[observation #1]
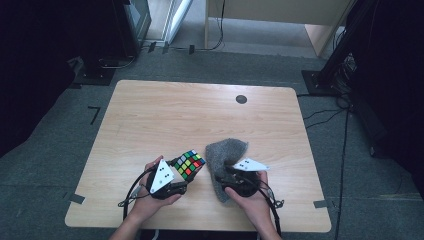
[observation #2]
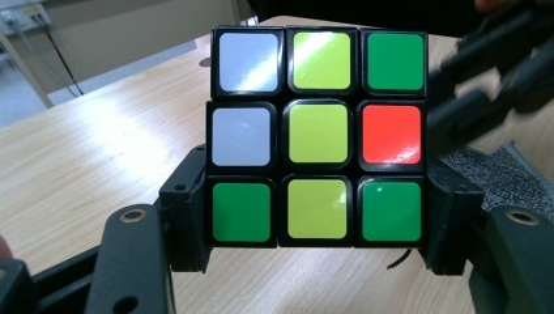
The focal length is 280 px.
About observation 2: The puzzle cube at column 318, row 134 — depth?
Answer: 7.8 centimetres
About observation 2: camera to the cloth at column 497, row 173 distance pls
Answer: 21.4 centimetres
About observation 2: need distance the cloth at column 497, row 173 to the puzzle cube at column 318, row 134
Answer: 20.9 centimetres
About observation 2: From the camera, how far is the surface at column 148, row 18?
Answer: 145.3 centimetres
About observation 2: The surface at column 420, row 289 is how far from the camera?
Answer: 15.8 centimetres
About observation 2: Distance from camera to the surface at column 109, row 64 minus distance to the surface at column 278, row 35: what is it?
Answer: 132.3 centimetres
